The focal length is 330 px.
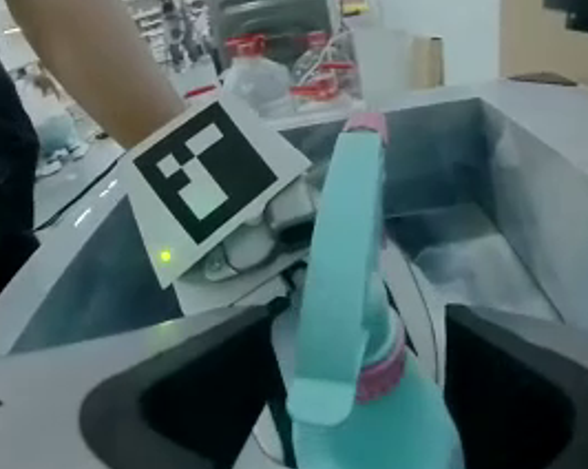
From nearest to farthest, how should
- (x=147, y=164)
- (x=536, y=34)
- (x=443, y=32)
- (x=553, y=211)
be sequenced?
(x=147, y=164) < (x=553, y=211) < (x=536, y=34) < (x=443, y=32)

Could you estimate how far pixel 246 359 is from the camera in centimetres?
10.2

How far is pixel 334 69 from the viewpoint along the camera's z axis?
0.87m

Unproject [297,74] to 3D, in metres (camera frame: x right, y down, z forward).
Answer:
(-0.003, -0.564, 1.097)

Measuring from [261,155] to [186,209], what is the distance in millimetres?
46

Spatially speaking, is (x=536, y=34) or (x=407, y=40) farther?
(x=407, y=40)

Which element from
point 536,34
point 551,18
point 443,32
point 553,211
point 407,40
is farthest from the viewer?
point 407,40

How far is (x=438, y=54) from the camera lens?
30.56 inches

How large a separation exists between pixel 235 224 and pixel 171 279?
0.134 feet

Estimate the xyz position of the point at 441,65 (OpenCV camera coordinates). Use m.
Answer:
(0.412, -0.469, 0.795)

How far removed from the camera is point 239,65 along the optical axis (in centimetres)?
108.9

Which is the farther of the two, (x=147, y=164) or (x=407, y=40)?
(x=407, y=40)

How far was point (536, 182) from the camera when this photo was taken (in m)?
0.22

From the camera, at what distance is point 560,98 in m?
0.24

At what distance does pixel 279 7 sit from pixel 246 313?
131.3 cm

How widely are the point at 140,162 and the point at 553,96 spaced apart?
0.35m

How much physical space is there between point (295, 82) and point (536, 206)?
1.03m

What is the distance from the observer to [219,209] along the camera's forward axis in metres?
0.17

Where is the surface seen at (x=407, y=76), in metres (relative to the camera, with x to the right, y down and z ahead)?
(0.386, -0.537, 1.008)

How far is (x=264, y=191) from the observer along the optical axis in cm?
16.9

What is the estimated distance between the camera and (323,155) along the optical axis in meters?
0.33

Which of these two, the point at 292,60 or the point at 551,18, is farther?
the point at 292,60

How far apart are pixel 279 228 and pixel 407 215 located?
24.8 cm
